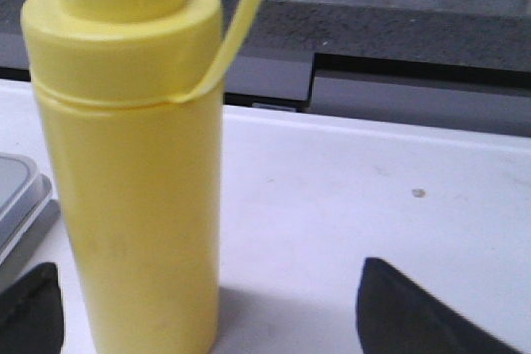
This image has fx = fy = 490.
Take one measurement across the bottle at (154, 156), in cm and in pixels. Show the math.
True span ≈ 5.7 cm
Edge pixels: (50, 160), (219, 155)
Span in pixels = √((219 − 50)² + (160 − 155)²) = 169 px
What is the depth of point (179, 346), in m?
0.21
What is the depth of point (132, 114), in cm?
14.5
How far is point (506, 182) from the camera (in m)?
0.34
